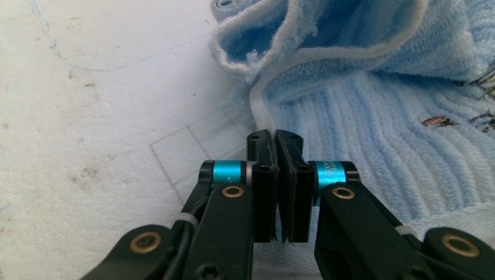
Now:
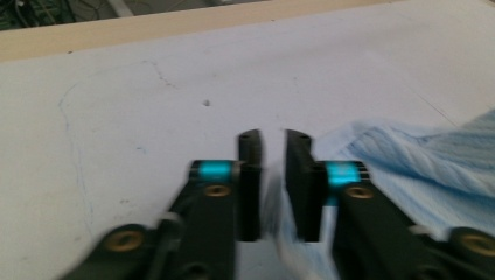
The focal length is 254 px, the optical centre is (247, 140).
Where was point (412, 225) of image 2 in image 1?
on the gripper
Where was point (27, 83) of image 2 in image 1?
out of view
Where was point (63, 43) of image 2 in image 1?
out of view
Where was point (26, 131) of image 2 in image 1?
out of view
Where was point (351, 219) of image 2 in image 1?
on the gripper
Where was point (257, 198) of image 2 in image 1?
on the gripper
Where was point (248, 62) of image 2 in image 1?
out of view
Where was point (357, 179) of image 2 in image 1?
on the gripper
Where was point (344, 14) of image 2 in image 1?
out of view
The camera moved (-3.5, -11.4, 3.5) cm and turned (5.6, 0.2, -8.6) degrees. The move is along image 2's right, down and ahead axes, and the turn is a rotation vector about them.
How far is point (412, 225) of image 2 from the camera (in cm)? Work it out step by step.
In image 1: it moves with the camera, so can't triangulate
Depth by eye ~ 6.0 cm
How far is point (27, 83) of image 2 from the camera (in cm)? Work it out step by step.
In image 1: out of view, so can't triangulate
Depth by eye ~ 18.2 cm
